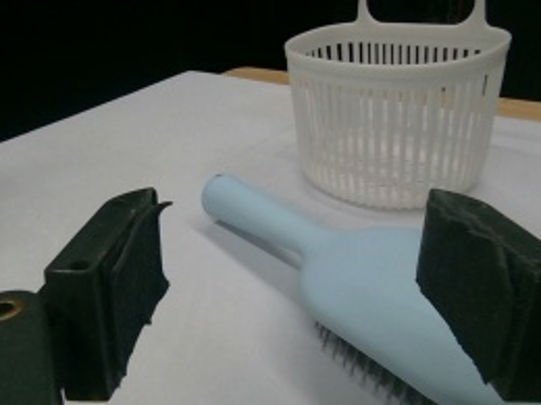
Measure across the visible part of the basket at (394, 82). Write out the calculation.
Real size ≈ 12.0 cm
Opposite edges: (292, 85), (500, 85)
Size in pixels = 500 − 292 = 208 px
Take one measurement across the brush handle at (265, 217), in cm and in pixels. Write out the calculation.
Real size ≈ 2.2 cm
Opposite edges: (256, 236), (274, 201)
Size in pixels = √((274 − 256)² + (236 − 201)²) = 39 px
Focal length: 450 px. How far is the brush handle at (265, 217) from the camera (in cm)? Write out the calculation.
Depth = focal length × real size / size in pixels = 450 × 2.2 / 39 = 25.4 cm
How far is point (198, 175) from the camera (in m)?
0.365
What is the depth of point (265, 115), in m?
0.461
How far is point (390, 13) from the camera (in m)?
1.680
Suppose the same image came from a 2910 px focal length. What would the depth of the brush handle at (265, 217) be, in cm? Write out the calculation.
Depth = focal length × real size / size in pixels = 2910 × 2.2 / 39 = 164.2 cm
